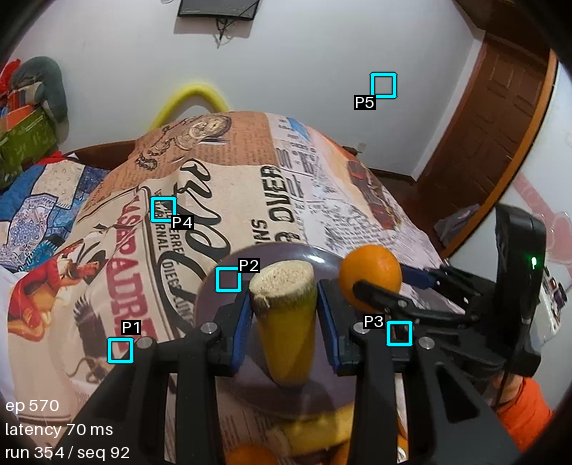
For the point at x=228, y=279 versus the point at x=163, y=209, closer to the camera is the point at x=228, y=279.
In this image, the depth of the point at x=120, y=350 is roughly 12 cm.
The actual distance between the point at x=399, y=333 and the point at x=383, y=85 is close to 169 cm.
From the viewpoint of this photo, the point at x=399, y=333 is 12 cm away.
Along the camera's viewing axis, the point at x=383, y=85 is 122 cm out.
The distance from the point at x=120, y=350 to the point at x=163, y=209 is 18 cm.
